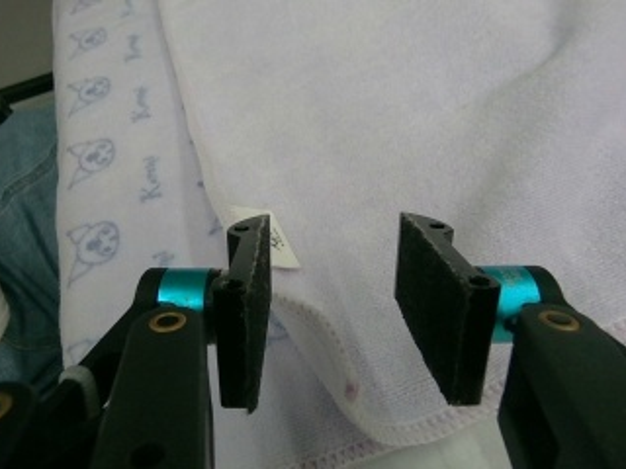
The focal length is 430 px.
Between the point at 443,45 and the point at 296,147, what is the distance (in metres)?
0.089

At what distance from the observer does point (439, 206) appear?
0.156 metres

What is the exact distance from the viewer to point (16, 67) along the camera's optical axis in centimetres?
134.6

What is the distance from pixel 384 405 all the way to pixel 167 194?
0.117 m

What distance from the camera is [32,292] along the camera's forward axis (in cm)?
30.4

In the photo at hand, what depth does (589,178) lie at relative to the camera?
0.506 ft

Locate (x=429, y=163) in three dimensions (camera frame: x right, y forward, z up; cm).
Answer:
(4.5, 16.7, 2.8)

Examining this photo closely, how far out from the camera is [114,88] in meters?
0.219

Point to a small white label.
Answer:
(272, 239)

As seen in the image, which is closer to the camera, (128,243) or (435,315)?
(435,315)

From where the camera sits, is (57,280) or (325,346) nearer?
(325,346)

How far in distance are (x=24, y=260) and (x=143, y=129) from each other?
0.187m

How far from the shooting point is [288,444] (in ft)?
0.393

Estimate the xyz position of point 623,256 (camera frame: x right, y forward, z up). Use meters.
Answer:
(0.097, 0.137, -0.007)

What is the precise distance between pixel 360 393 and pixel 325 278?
3.9 centimetres

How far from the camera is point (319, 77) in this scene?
20.3cm

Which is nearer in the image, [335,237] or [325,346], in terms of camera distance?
[325,346]

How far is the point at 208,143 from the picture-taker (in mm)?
188
